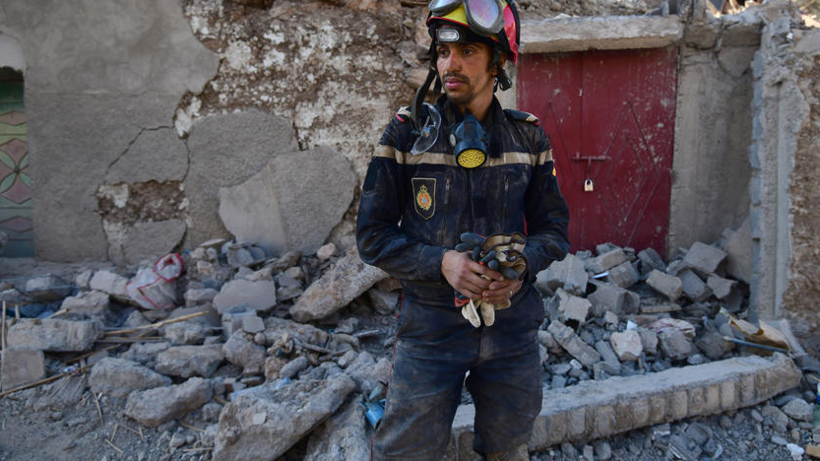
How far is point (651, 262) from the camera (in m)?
4.309
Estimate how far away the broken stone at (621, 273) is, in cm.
388.1
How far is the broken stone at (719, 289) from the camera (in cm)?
372.5
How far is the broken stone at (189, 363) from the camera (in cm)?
283.2
